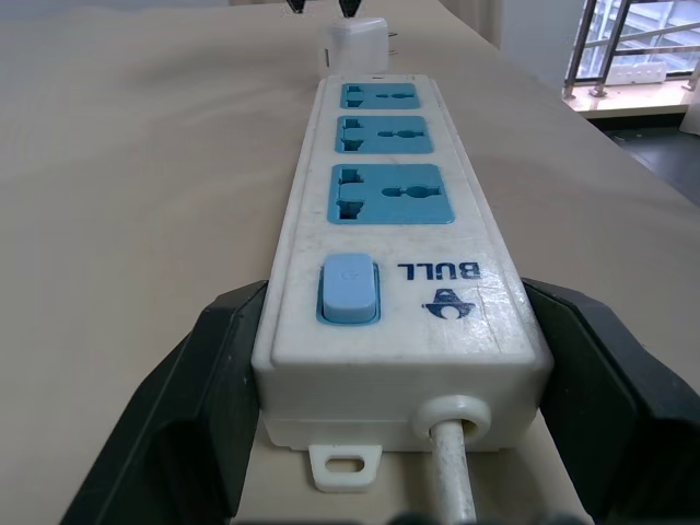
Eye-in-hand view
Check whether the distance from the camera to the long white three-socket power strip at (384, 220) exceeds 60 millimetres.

yes

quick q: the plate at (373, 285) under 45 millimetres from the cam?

not in this picture

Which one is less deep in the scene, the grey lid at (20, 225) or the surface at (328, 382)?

not visible

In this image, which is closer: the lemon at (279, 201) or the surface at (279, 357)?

not in view

